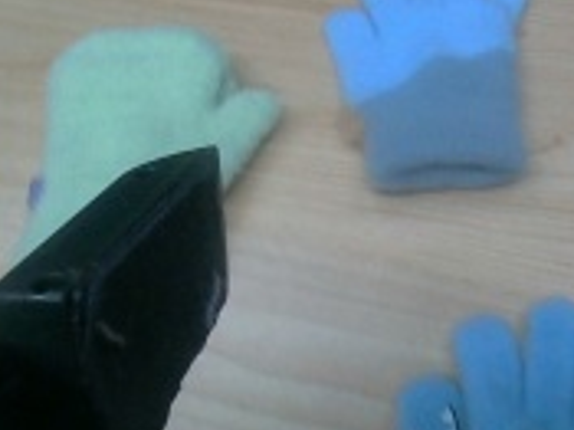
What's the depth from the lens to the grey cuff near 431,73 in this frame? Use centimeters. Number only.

26.9

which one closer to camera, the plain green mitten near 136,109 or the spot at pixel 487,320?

spot at pixel 487,320

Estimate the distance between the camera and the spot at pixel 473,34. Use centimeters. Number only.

27.7

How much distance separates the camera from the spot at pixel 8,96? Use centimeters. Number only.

31.4

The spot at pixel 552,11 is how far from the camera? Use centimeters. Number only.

29.9

